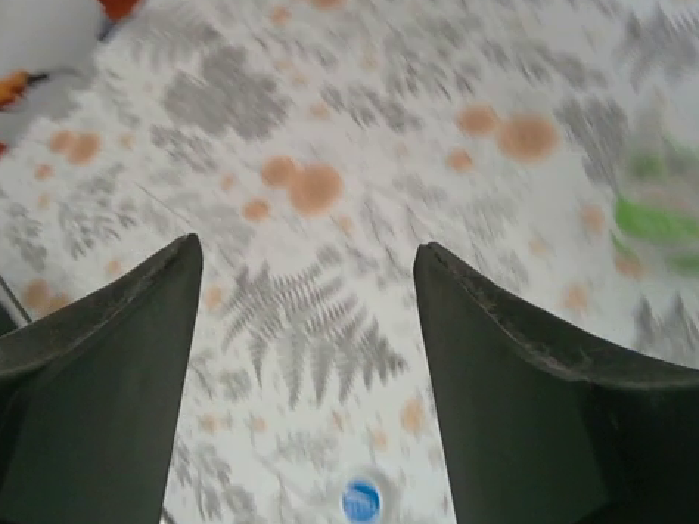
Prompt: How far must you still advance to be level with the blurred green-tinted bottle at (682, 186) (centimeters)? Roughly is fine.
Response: Roughly 9 centimeters.

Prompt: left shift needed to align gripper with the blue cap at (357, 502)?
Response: No.

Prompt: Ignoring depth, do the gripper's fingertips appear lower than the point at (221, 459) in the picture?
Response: No.

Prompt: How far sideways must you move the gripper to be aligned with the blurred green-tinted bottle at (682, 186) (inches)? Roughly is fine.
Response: 7 inches to the right.

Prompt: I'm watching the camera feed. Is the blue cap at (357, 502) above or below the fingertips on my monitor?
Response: Below.

